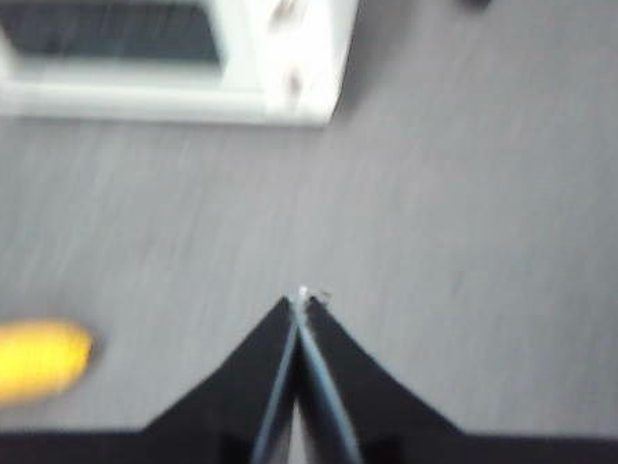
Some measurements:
[request] Compute the depth of the point at <370, 178> in camera coordinates.
[reply] 23 inches
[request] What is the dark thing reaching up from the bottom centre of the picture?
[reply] The robot's gripper
[request] Estimate depth: the spot seen at <138, 13>.
[reply] 21 inches
[request] Along the camera's viewing axis, how much farther is the point at <489, 39> than the point at <520, 356>?
[reply] 8 inches
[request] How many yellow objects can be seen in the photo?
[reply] There is one yellow object.
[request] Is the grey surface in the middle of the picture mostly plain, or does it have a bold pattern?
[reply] Mostly plain
[request] Of the point at <600, 61> and the point at <168, 397>, which is a longer way from the camera?
[reply] the point at <600, 61>
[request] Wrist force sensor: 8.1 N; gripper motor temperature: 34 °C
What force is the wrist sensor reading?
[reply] 8.1 N
